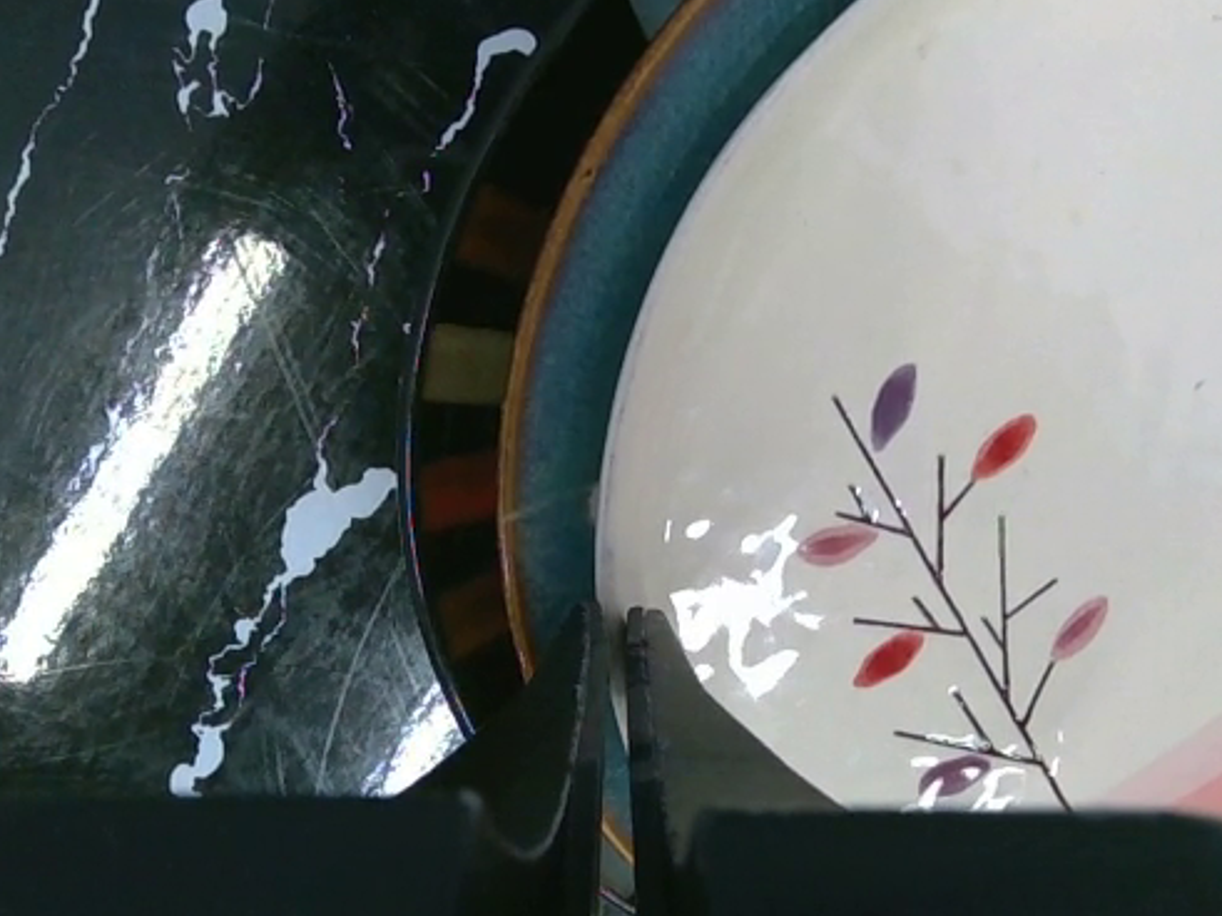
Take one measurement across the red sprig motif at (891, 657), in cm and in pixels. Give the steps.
Actual size ≈ 1.5 cm
Edge pixels: (855, 686), (922, 635)
Size in pixels = sqrt((922 - 855)^2 + (686 - 635)^2) = 84 px
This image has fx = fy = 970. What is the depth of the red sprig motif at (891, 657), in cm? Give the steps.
Depth = focal length * actual size / size in pixels = 970 * 1.5 / 84 = 17.3 cm
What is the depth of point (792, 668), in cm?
17.1
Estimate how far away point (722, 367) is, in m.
0.15
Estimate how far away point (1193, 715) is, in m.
0.19
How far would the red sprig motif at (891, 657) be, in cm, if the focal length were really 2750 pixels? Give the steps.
Depth = focal length * actual size / size in pixels = 2750 * 1.5 / 84 = 49.1 cm
